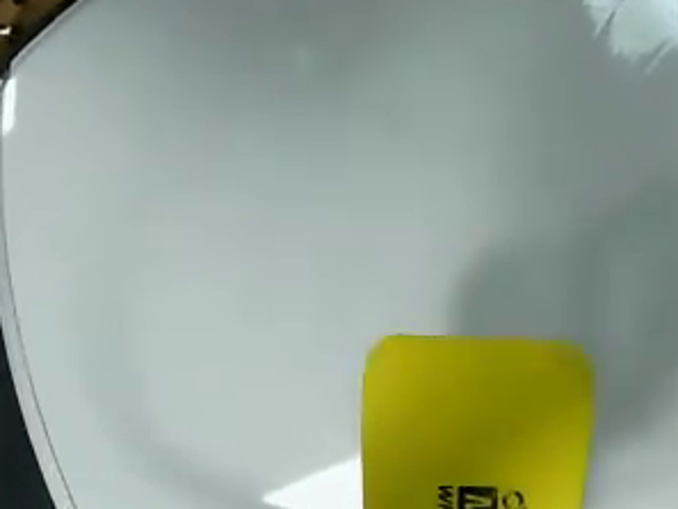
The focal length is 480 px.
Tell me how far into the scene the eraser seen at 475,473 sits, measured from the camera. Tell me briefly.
Close to 8.7 centimeters.
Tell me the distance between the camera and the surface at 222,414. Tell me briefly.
Around 18.6 centimeters.
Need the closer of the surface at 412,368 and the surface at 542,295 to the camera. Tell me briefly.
Looks like the surface at 412,368.
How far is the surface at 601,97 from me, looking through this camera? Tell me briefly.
Approximately 16.8 centimeters.
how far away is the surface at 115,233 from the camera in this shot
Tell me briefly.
Roughly 21.6 centimeters.
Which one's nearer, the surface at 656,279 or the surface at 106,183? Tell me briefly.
The surface at 656,279 is closest.
